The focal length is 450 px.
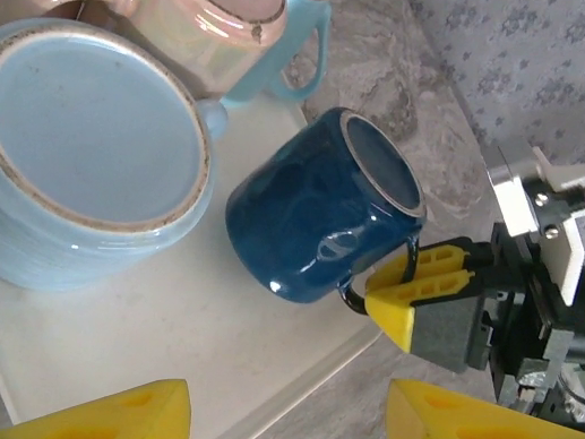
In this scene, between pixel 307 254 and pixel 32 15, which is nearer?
pixel 32 15

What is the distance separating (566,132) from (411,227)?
570 millimetres

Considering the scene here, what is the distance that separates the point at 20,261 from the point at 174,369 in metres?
0.105

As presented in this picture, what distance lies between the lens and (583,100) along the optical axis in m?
0.637

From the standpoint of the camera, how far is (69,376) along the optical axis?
0.207 meters

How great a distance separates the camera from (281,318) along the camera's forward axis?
0.304 metres

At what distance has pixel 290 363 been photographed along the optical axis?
295 mm

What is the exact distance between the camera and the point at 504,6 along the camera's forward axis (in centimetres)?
67.0

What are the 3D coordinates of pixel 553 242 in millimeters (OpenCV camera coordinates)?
(133, 12, 227)

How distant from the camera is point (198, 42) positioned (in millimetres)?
201

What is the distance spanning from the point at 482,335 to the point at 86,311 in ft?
0.692

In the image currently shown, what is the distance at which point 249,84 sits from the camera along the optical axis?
0.322 meters

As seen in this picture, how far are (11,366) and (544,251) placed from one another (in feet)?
0.880

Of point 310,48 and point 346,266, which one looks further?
point 310,48

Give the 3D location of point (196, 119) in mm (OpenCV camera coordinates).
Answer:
(-44, -46, 204)

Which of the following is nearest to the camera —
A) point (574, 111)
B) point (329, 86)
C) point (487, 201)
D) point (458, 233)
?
point (329, 86)

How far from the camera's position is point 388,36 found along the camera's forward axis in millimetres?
582
